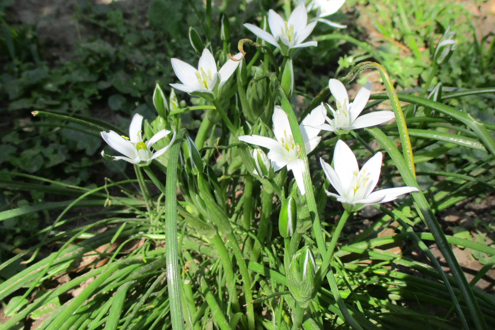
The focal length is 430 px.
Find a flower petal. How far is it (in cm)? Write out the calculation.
Location: (344, 163)
Edges: (340, 140), (348, 186)
Apparent span = sqrt((348 - 340)**2 + (186 - 140)**2) = 47 px
Real span ~ 1.8 cm
Distance from the camera = focal length * real span / apparent span = 430 * 1.8 / 47 = 16.5 cm
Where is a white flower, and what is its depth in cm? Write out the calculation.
Location: (357, 179)
Edges: (319, 159), (396, 198)
Apparent span = sqrt((396 - 319)**2 + (198 - 159)**2) = 86 px
Real span ~ 3.2 cm
Distance from the camera = focal length * real span / apparent span = 430 * 3.2 / 86 = 16.0 cm
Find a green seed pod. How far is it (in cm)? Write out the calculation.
Location: (302, 276)
Edges: (302, 307), (303, 247)
Apparent span = sqrt((303 - 302)**2 + (307 - 247)**2) = 60 px
Real span ~ 2.2 cm
Distance from the camera = focal length * real span / apparent span = 430 * 2.2 / 60 = 15.8 cm
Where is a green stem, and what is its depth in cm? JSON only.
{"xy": [245, 284], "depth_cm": 20.1}
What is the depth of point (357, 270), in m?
0.23
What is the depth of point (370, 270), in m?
0.22
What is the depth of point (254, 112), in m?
0.20
